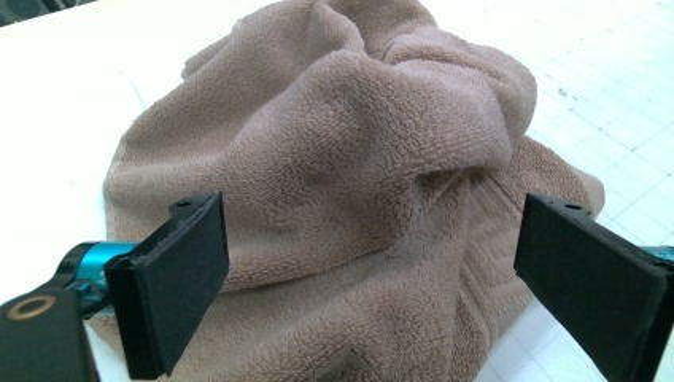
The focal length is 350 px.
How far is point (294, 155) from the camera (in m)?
0.146
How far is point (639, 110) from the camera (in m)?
0.256
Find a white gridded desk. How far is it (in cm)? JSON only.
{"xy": [604, 96], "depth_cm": 26.6}
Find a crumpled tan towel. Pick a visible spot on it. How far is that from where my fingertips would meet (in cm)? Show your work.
Where the fingertips would meet: pixel (366, 214), depth ~ 11.4 cm
Crumpled tan towel: pixel (350, 159), depth ~ 14.3 cm
Ahead = object depth - fingertip depth = 14.3 - 11.4 = 2.9 cm
Right of the fingertips ~ -0.4 cm
Down from the fingertips ~ -2.0 cm
Distance = sqrt(ahead**2 + right**2 + down**2) = sqrt(2.9**2 + (-0.4)**2 + (-2.0)**2) = 3.5 cm
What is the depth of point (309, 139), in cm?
14.2
